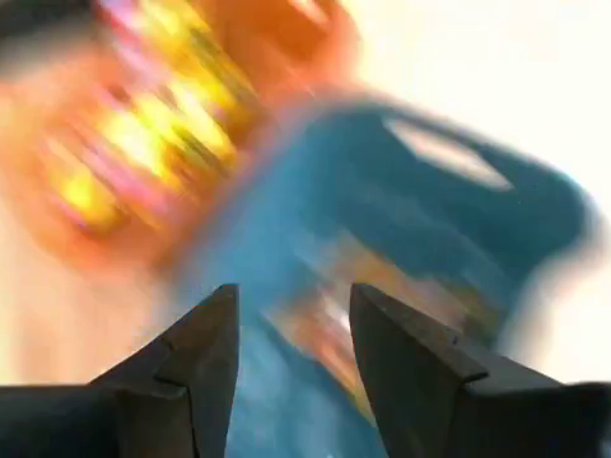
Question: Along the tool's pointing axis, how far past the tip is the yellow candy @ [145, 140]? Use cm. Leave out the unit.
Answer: 21.0

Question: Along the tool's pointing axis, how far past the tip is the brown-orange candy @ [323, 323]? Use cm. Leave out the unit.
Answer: 11.2

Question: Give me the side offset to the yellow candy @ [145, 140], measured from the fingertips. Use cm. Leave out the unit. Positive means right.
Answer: -9.3

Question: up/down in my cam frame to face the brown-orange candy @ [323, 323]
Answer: down

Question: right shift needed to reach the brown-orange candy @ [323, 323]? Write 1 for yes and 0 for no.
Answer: 1

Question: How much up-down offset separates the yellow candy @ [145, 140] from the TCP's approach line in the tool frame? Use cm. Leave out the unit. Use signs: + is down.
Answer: -1.1

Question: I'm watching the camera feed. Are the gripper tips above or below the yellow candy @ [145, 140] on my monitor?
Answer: below

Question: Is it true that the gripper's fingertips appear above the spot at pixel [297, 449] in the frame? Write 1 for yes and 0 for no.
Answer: 1

